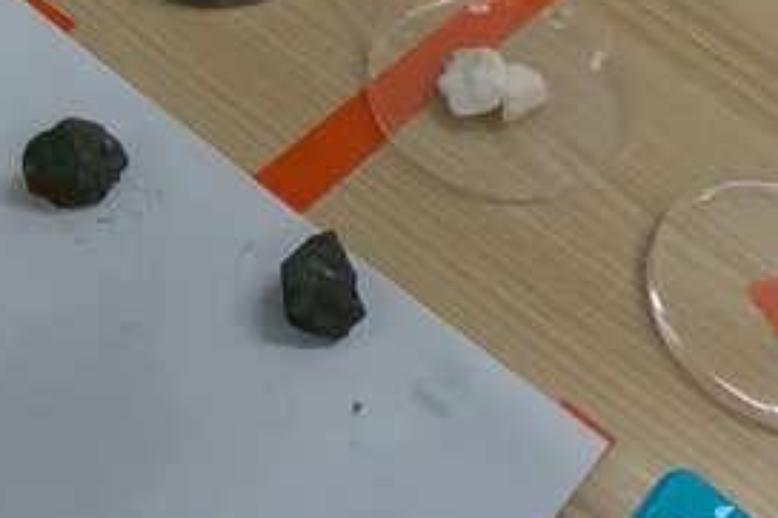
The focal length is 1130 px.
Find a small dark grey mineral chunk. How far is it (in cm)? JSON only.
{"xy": [321, 307], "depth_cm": 30.1}
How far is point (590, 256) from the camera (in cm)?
34.1
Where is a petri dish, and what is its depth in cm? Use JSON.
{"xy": [736, 259], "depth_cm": 34.9}
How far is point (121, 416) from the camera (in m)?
0.287
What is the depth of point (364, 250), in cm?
32.8
